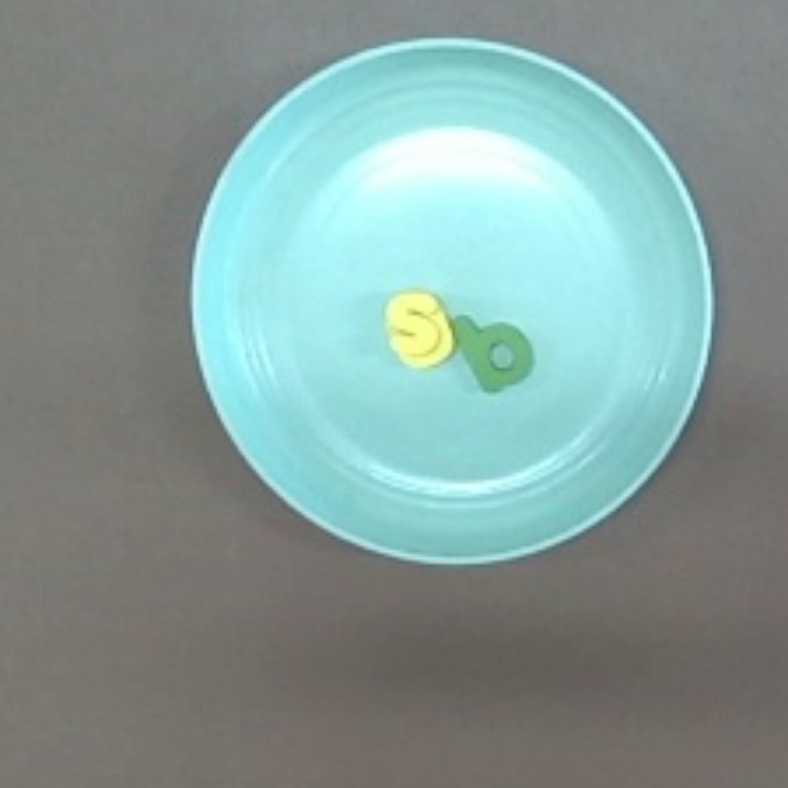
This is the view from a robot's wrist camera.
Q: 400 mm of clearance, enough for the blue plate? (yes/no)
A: yes
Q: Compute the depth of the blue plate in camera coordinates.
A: Roughly 535 mm from the viewpoint.
